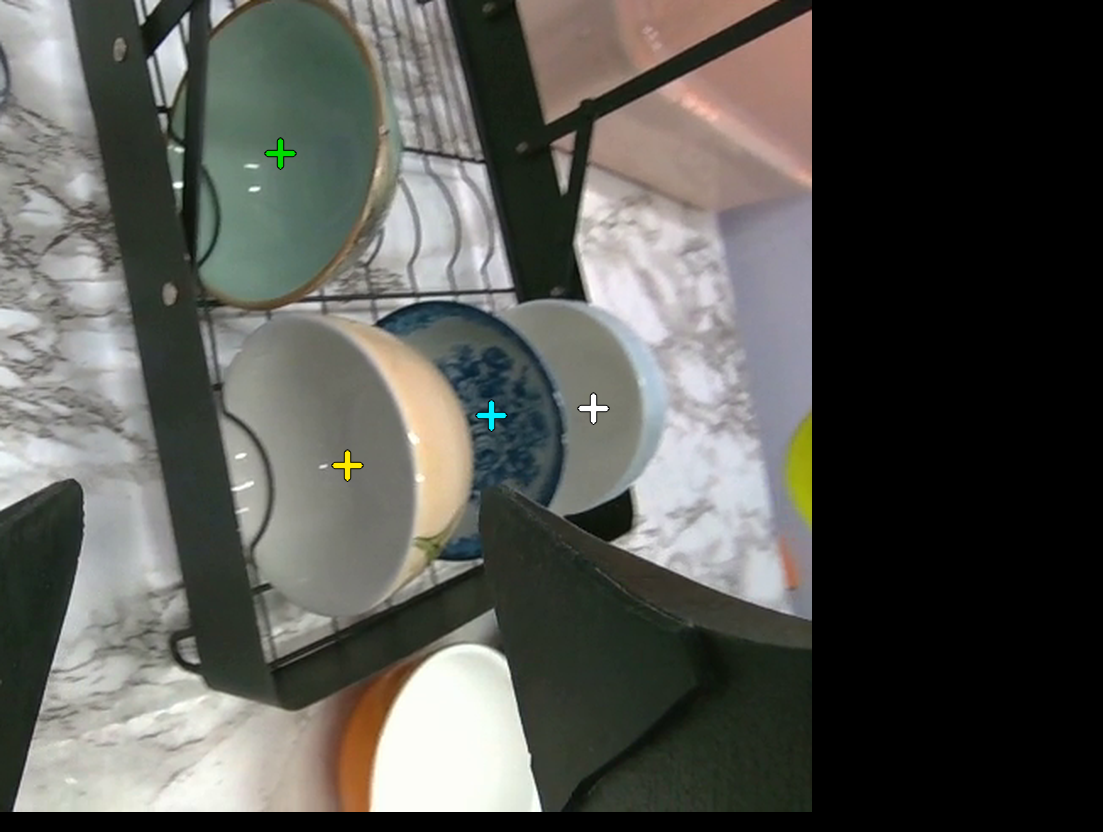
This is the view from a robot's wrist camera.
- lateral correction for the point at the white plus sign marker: right
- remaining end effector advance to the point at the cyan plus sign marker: 5.1 in
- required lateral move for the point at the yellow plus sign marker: right
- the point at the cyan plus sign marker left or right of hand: right
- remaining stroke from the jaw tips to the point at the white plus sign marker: 5.6 in
